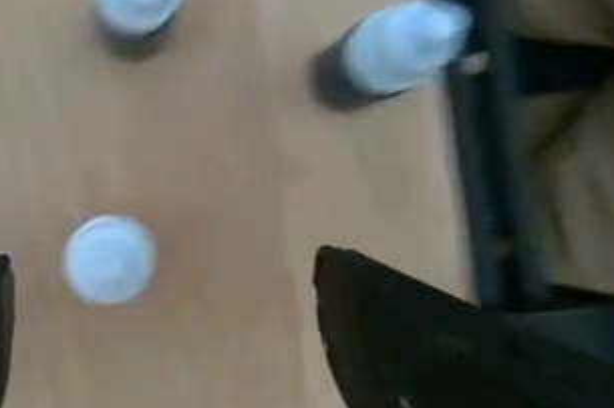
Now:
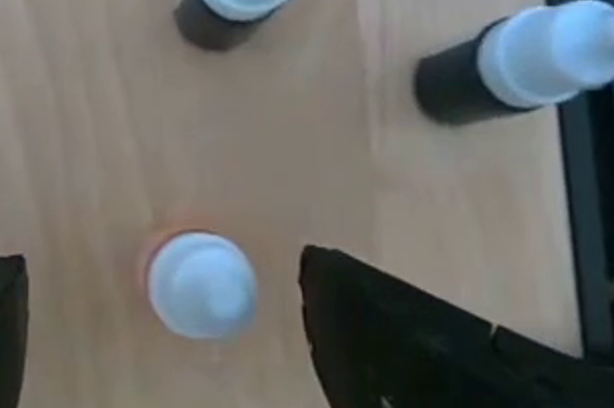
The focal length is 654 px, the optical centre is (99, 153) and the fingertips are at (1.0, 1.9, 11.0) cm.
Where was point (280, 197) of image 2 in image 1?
[198, 183]
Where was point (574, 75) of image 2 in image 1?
[410, 66]
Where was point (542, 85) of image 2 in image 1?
[389, 75]
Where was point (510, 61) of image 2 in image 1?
[364, 55]
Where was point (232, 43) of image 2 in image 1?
[148, 51]
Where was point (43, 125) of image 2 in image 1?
out of view
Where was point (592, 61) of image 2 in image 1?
[421, 53]
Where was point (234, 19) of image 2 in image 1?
[131, 35]
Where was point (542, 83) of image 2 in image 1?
[388, 74]
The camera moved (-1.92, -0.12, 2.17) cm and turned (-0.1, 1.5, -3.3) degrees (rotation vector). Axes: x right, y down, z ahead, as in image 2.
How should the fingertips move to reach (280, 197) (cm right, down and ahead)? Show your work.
Match in image 1: (198, 183)
Lens distortion: small
With the camera's turn undone = (198, 183) rotated by (0.1, -1.5, 3.3) degrees = (179, 187)
Parallax in x = 179 - 280 = -101 px
Pixels from centre = 179 - 99 = 80 px
Depth = (focal length * move right - pixels from centre * move ahead) / parallax = (654 * (-1.92) - 80 * 2.17) / (-101) = (-1255.68 - 173.6) / (-101) = -1429.28 / (-101) = 14.2 cm
Right of the camera = (x - centre x) * depth / focal length = (280 - 99) * 14.2 / 654 = 3.9 cm
Down from the camera = (y - centre y) * depth / focal length = (197 - 153) * 14.2 / 654 = 1.0 cm
From the fingertips = (right, down, depth) - fingertips = (3.9, 1.0, 14.2) - (1.0, 1.9, 11.0) = (2.9, -0.9, 3.2) cm
Would the fingertips close on that exact spot? no
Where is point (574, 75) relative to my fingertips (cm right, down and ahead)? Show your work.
Match in image 1: (410, 66)
Lens distortion: small
With the camera's turn undone = (410, 66) rotated by (0.1, -1.5, 3.3) degrees = (394, 83)
Parallax in x = 394 - 574 = -180 px
Pixels from centre = 394 - 99 = 295 px
Depth = (focal length * move right - pixels from centre * move ahead) / parallax = (654 * (-1.92) - 295 * 2.17) / (-180) = (-1255.68 - 640.15) / (-180) = -1895.83 / (-180) = 10.5 cm
Right of the camera = (x - centre x) * depth / focal length = (574 - 99) * 10.5 / 654 = 7.6 cm
Down from the camera = (y - centre y) * depth / focal length = (75 - 153) * 10.5 / 654 = -1.3 cm
From the fingertips = (right, down, depth) - fingertips = (7.6, -1.3, 10.5) - (1.0, 1.9, 11.0) = (6.6, -3.2, -0.5) cm
Would the fingertips close on that exact spot? no
